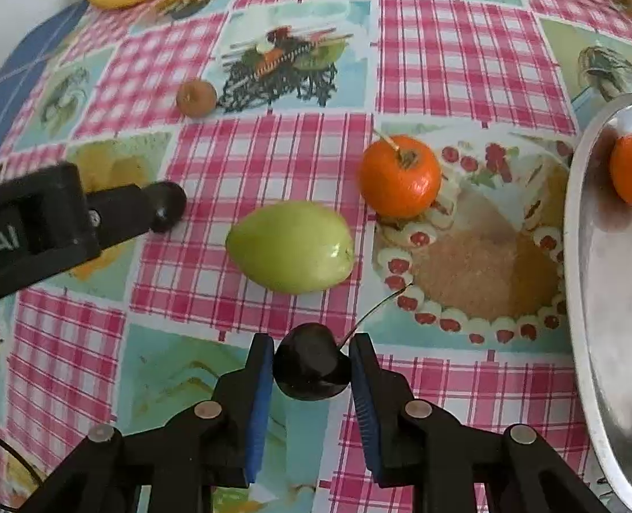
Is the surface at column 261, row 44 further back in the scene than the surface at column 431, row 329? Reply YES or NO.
YES.
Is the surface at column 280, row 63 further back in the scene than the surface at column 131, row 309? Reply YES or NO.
YES.
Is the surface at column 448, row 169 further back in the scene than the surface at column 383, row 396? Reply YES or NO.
YES.
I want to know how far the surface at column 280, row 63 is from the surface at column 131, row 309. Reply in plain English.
The vector from the surface at column 280, row 63 to the surface at column 131, row 309 has a length of 17.8 centimeters.
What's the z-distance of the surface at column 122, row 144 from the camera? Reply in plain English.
The scene depth at the surface at column 122, row 144 is 21.3 centimeters.
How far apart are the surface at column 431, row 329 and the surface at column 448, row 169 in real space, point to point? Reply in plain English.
The distance from the surface at column 431, row 329 to the surface at column 448, row 169 is 7.8 centimeters.
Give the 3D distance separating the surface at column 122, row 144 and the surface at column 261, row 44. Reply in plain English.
distance from the surface at column 122, row 144 to the surface at column 261, row 44 is roughly 12.2 centimeters
